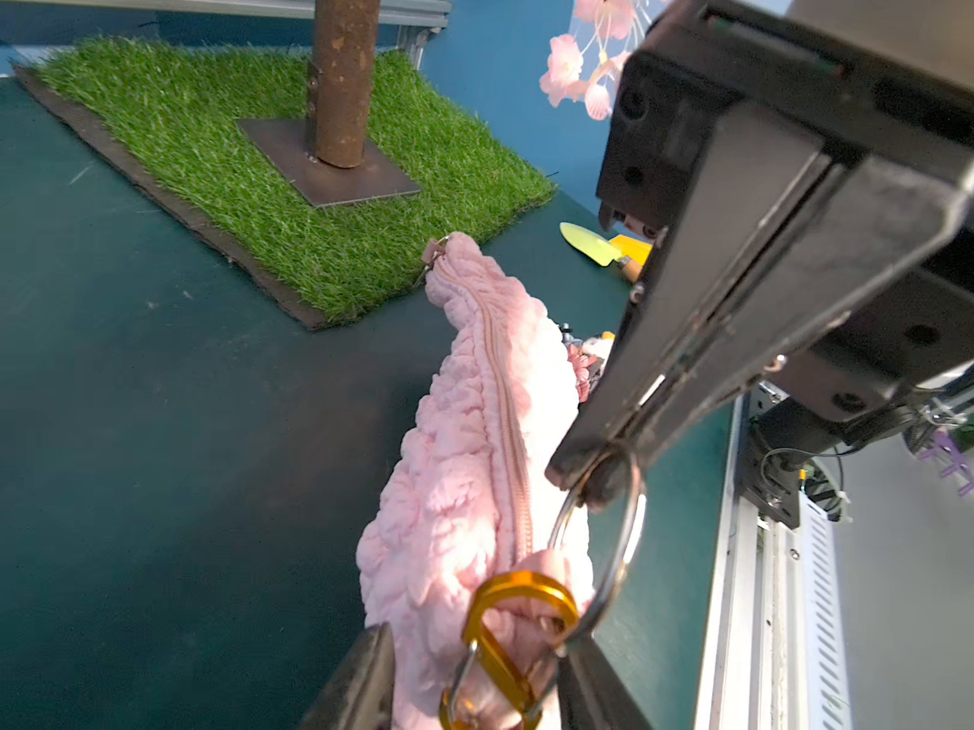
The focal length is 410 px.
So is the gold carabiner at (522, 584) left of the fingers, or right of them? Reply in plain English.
Right, that's it.
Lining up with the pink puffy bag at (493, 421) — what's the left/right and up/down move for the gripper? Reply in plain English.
0.6 cm right and 0.5 cm up, then it's aligned.
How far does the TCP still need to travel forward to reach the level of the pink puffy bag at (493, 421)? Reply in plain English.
7.5 cm more.
